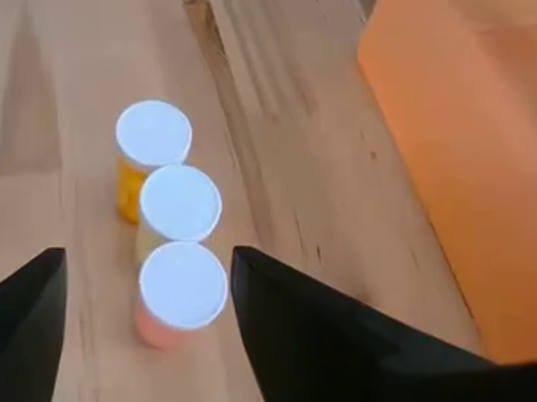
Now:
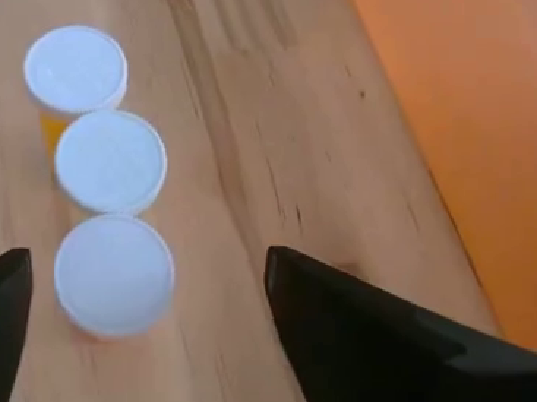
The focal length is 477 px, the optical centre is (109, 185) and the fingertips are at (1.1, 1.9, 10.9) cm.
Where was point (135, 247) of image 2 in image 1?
[199, 268]
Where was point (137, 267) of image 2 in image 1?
[201, 281]
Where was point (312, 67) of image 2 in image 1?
[331, 132]
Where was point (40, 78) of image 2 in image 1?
[127, 139]
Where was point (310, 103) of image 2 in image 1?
[330, 160]
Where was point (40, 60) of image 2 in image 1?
[129, 126]
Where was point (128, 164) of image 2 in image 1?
[192, 205]
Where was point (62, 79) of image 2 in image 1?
[145, 141]
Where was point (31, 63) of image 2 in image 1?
[121, 128]
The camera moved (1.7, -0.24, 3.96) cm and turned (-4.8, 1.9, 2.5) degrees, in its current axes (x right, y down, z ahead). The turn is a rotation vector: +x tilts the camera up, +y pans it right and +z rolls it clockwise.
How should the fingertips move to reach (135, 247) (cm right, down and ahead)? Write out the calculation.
In image 1: (199, 268)
Lens distortion: small
Corrected for the turn = (199, 268) rotated by (4.8, -1.9, -2.5) degrees = (184, 223)
Parallax in x = 184 - 135 = 49 px
Pixels from centre = 184 - 109 = 75 px
Depth = (focal length * move right - pixels from centre * move ahead) / parallax = (477 * 1.7 - 75 * 3.96) / 49 = (810.9 - 297) / 49 = 513.9 / 49 = 10.5 cm
Right of the camera = (x - centre x) * depth / focal length = (135 - 109) * 10.5 / 477 = 0.6 cm
Down from the camera = (y - centre y) * depth / focal length = (247 - 185) * 10.5 / 477 = 1.4 cm
From the fingertips = (right, down, depth) - fingertips = (0.6, 1.4, 10.5) - (1.1, 1.9, 10.9) = (-0.5, -0.5, -0.4) cm
Would the fingertips close on that exact spot? yes
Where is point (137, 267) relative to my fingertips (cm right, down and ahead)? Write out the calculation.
In image 1: (201, 281)
Lens distortion: small
Corrected for the turn = (201, 281) rotated by (4.8, -1.9, -2.5) degrees = (187, 236)
Parallax in x = 187 - 137 = 50 px
Pixels from centre = 187 - 109 = 78 px
Depth = (focal length * move right - pixels from centre * move ahead) / parallax = (477 * 1.7 - 78 * 3.96) / 50 = (810.9 - 308.88) / 50 = 502.02 / 50 = 10.0 cm
Right of the camera = (x - centre x) * depth / focal length = (137 - 109) * 10.0 / 477 = 0.6 cm
Down from the camera = (y - centre y) * depth / focal length = (267 - 185) * 10.0 / 477 = 1.7 cm
From the fingertips = (right, down, depth) - fingertips = (0.6, 1.7, 10.0) - (1.1, 1.9, 10.9) = (-0.5, -0.2, -0.9) cm
Would the fingertips close on that exact spot? yes
